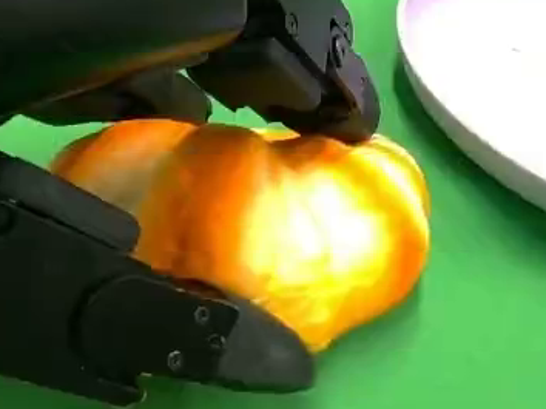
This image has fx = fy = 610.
From the camera, how far is point <202, 395> in inches? Just the number. 5.9
Compared with point <432, 153>, is point <22, 65> closer to the camera? Reply YES or NO. YES
point <40, 131> or point <14, 79> nearer to camera point <14, 79>
